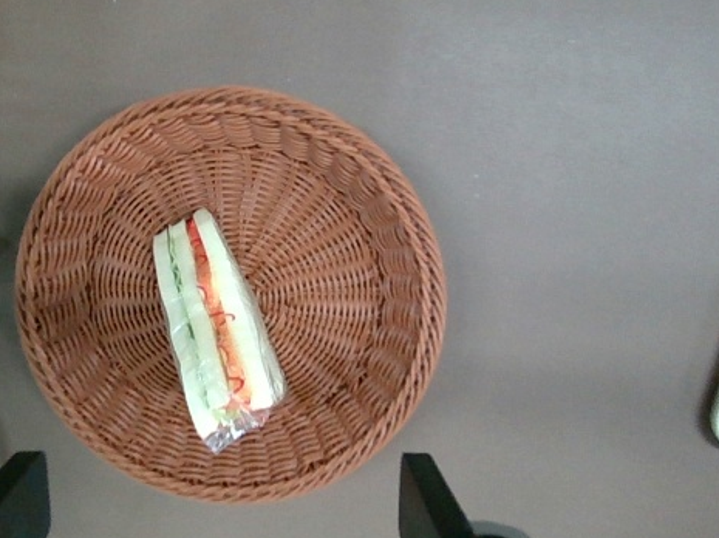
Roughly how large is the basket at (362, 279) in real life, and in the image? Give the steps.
Real size: about 29.0 cm
Opposite edges: (16, 295), (446, 295)
Apparent size = 446 - 16 = 430 px
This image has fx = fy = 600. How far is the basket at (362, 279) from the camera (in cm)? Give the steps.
Distance from the camera = focal length * real size / apparent size = 600 * 29.0 / 430 = 40.5 cm
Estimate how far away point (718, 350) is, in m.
0.458
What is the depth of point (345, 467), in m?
0.431
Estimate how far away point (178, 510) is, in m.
0.507
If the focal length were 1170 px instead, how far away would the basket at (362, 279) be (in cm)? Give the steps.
Distance from the camera = focal length * real size / apparent size = 1170 * 29.0 / 430 = 78.9 cm
